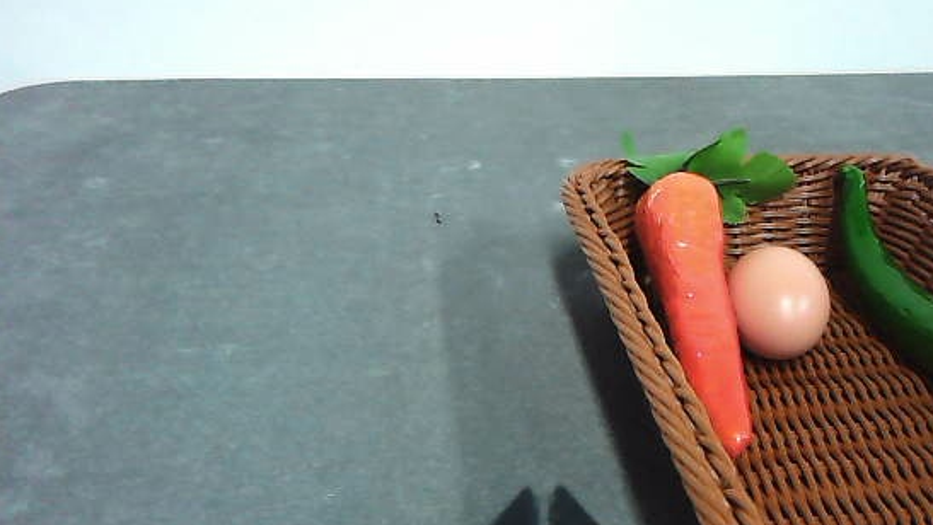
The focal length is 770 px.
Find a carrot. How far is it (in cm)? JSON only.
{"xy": [678, 212], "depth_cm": 33.7}
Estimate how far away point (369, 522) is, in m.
0.27
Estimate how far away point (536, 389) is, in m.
0.33
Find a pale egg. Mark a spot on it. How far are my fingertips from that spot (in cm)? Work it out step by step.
Where the fingertips would meet: pixel (551, 508), depth ≈ 12.3 cm
Pale egg: pixel (780, 297), depth ≈ 31.9 cm
Ahead = object depth - fingertip depth = 31.9 - 12.3 = 19.6 cm
Right of the fingertips ≈ 9.6 cm
Down from the fingertips ≈ -4.0 cm
Distance = √(ahead² + right² + down²) = √(19.6² + 9.6² + (-4.0)²) = 22.2 cm
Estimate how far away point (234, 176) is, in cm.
50.4
